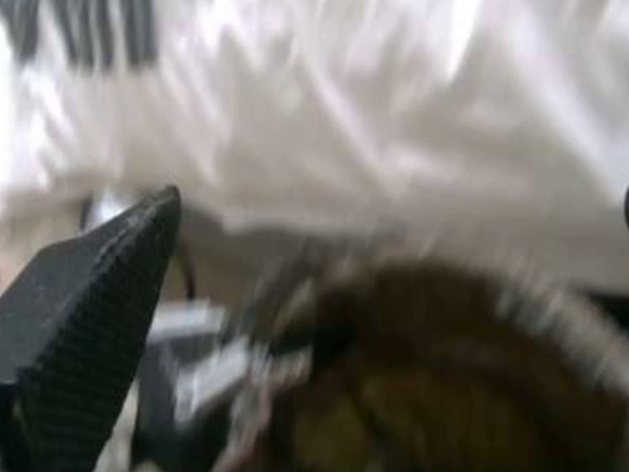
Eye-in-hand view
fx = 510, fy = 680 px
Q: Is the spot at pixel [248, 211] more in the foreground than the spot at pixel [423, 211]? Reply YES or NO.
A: NO
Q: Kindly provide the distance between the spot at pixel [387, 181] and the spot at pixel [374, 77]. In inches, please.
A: 2.7 inches
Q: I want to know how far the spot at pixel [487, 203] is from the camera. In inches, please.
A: 14.9 inches
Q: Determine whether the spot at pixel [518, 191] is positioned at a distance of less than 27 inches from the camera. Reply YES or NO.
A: YES
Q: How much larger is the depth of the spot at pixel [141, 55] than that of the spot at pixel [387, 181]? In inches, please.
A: 4.9 inches
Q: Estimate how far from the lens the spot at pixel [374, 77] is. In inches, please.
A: 15.4 inches
